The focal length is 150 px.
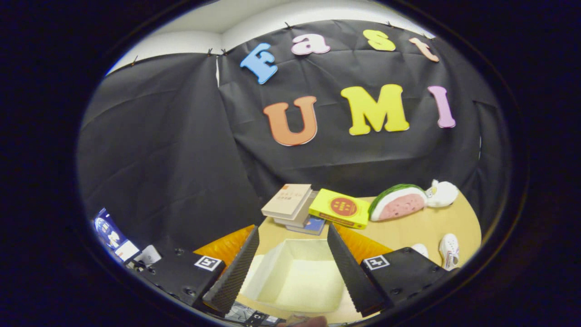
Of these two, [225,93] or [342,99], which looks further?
[225,93]

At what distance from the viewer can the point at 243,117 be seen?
3.007 feet

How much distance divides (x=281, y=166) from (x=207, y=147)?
1.696 feet

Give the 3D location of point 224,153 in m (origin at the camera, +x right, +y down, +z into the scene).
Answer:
(-0.473, -0.099, 0.911)

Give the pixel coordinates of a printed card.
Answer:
(111, 236)

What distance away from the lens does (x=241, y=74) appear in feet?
2.702

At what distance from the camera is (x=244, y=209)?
3.236ft

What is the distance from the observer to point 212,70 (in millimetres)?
760

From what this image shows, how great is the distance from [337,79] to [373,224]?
0.863 metres

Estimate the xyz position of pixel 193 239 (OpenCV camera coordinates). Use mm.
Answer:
(-628, 518, 620)

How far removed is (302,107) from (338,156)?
0.384 meters

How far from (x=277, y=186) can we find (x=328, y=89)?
81.6 centimetres

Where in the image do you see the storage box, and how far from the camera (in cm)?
(295, 274), 35.0 cm

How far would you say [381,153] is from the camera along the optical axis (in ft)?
2.348

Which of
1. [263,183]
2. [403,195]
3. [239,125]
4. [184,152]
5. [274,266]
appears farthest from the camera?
[263,183]

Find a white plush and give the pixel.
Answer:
(441,193)

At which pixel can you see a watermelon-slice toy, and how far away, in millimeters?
(397, 202), 483 millimeters

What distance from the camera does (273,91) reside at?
809mm

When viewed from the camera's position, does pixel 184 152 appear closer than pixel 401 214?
No

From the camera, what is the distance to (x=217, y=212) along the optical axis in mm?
808

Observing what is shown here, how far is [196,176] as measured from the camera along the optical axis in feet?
2.403

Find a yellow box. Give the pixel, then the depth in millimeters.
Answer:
(340, 208), 591 millimeters
